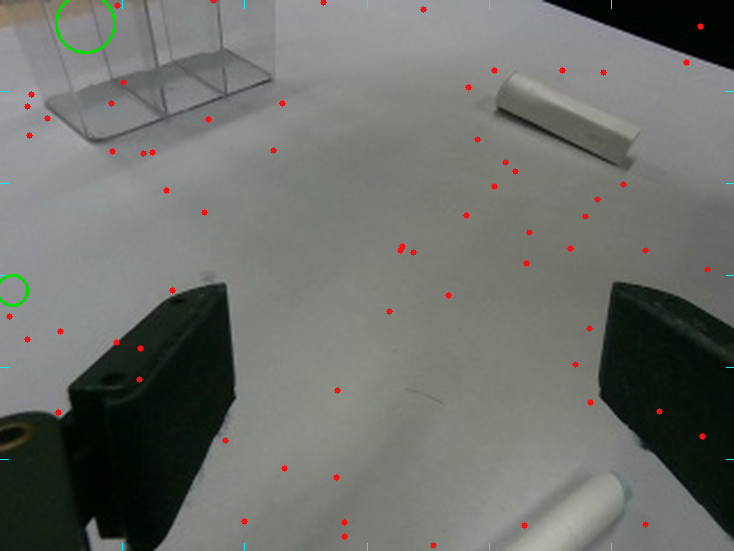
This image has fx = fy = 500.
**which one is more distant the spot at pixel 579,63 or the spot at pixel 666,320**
The spot at pixel 579,63

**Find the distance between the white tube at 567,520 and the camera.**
14.5cm

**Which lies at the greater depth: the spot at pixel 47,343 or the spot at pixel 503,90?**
The spot at pixel 503,90

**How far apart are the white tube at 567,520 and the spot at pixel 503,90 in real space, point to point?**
26.4cm

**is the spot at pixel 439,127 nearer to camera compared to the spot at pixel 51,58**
No

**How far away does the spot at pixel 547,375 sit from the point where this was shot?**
19.2cm

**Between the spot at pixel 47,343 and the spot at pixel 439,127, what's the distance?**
24.0cm

